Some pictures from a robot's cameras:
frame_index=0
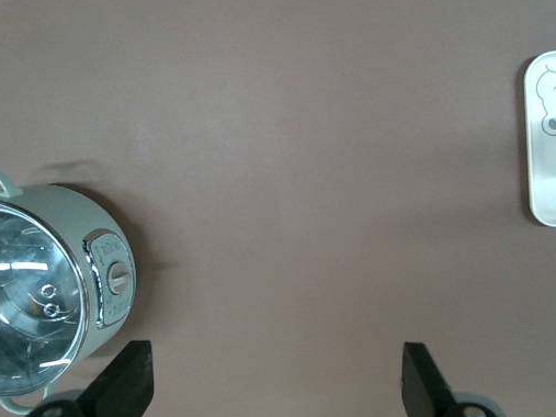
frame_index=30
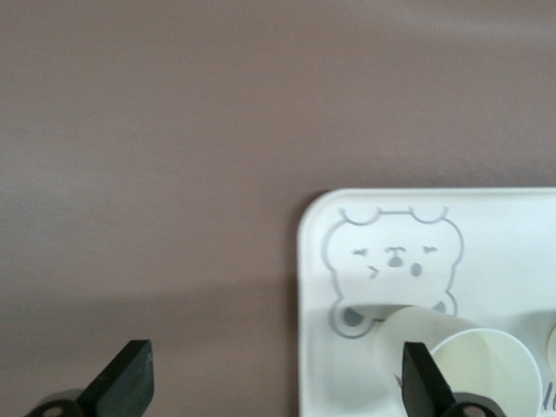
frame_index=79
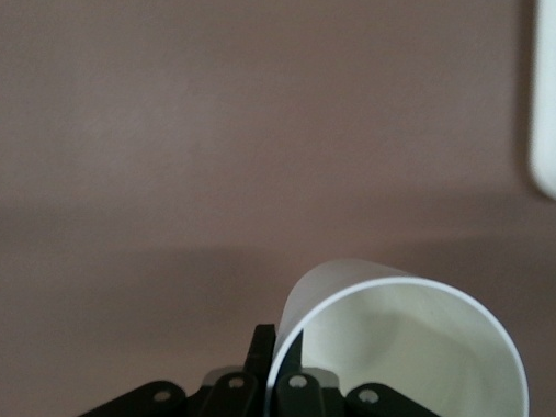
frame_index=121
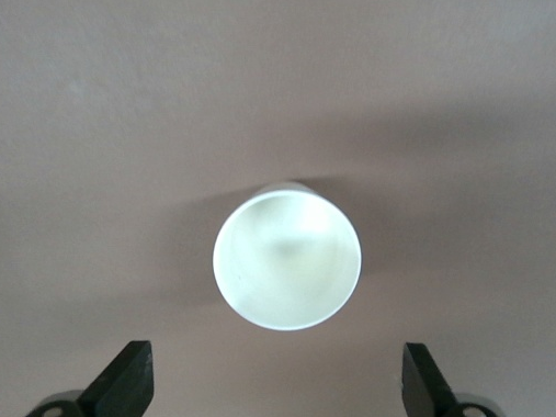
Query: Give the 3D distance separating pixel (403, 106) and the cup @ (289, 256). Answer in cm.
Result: 13cm
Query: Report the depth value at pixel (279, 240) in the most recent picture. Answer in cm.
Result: 30cm
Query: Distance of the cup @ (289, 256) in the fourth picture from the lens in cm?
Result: 31cm
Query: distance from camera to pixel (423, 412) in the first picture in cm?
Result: 12cm
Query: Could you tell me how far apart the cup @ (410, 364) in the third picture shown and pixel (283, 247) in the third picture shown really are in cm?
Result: 14cm
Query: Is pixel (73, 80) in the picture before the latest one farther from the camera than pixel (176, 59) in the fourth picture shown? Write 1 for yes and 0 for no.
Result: 1
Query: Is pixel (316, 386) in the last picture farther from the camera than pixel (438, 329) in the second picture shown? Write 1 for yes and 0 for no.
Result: 1
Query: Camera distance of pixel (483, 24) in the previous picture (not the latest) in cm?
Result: 29cm
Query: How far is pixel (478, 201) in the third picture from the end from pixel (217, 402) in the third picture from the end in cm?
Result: 23cm
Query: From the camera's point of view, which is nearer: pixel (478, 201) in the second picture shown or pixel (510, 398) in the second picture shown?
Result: pixel (510, 398) in the second picture shown
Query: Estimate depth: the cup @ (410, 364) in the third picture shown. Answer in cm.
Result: 19cm
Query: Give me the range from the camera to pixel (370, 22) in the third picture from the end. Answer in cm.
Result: 29cm
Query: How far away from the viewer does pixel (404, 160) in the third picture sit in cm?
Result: 31cm
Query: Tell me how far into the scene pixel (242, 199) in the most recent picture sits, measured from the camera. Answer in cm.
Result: 30cm
